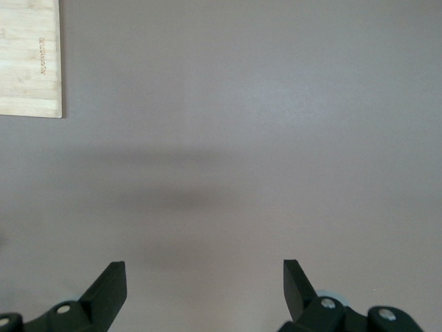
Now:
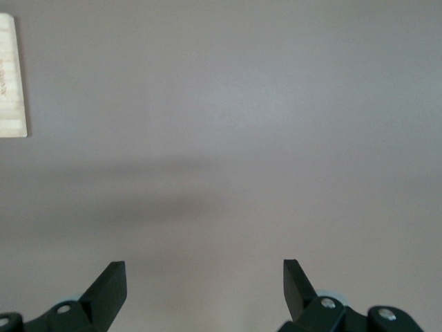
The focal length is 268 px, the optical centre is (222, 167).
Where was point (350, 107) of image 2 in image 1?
[401, 112]
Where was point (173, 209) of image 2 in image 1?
[200, 205]
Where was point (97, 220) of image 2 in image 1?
[123, 208]
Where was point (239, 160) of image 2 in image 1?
[274, 159]
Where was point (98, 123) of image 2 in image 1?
[132, 109]
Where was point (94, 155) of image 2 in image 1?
[125, 141]
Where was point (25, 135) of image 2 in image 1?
[60, 116]
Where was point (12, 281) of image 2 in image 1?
[38, 259]
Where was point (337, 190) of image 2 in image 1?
[377, 201]
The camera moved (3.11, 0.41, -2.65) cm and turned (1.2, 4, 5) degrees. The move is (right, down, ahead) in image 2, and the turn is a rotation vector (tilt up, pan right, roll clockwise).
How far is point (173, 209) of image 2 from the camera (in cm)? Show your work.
In image 1: (200, 205)
Lens distortion: small
Without the rotation = (200, 205) rotated by (-1.2, -4, -5) degrees = (185, 214)
Disparity in x = 185 − 173 = 12 px
Pixels from centre = 185 − 222 = -37 px
Depth = (focal length × move right − pixels from centre × move ahead) / disparity = (268 × 3.11 − (-37) × (-2.65)) / 12 = (833.48 − 98.05) / 12 = 735.43 / 12 = 61.3 cm
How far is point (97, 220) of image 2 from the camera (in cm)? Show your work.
In image 1: (123, 208)
Lens distortion: small
Without the rotation = (123, 208) rotated by (-1.2, -4, -5) degrees = (105, 225)
Disparity in x = 105 − 97 = 8 px, too small to triangulate
Depth by eye ≈ 59.9 cm
